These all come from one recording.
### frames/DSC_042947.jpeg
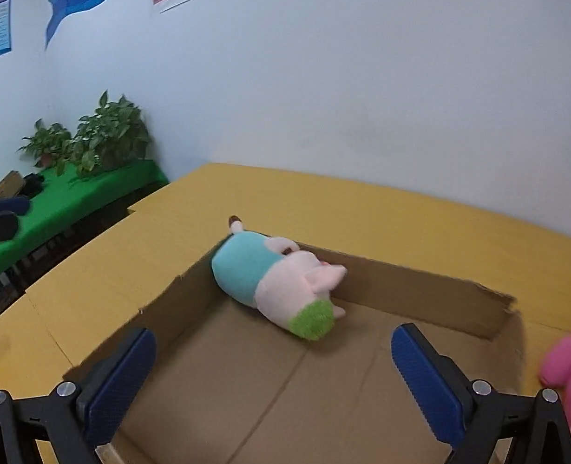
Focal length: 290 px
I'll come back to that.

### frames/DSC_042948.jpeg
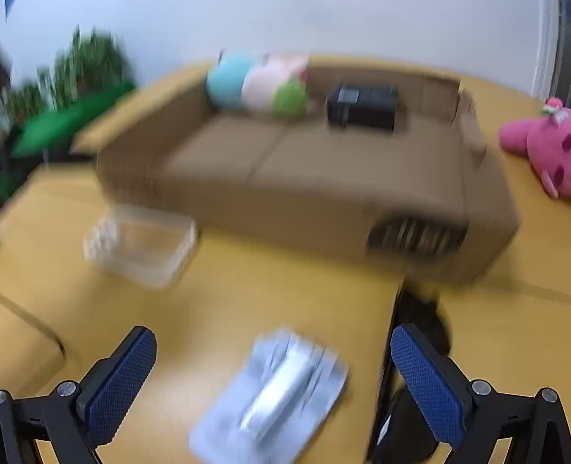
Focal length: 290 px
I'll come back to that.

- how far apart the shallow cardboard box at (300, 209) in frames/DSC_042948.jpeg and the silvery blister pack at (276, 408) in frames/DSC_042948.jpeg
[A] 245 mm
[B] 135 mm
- B
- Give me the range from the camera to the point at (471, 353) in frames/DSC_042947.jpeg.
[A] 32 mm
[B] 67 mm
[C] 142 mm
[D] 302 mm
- D
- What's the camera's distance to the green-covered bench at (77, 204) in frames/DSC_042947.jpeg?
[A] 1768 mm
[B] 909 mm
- B
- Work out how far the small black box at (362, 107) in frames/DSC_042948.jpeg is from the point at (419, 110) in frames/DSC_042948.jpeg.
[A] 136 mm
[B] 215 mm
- A
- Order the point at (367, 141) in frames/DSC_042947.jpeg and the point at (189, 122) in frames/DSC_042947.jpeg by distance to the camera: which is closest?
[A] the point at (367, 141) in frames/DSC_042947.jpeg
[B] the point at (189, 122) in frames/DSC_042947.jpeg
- A
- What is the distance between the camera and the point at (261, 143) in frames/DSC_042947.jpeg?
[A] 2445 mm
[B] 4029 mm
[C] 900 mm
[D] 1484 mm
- C
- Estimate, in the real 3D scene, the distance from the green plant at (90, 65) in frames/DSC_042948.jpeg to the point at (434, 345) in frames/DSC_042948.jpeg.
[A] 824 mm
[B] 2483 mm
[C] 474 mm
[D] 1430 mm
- D
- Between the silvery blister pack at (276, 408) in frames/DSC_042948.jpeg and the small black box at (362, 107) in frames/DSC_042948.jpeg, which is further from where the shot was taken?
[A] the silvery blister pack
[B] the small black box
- B
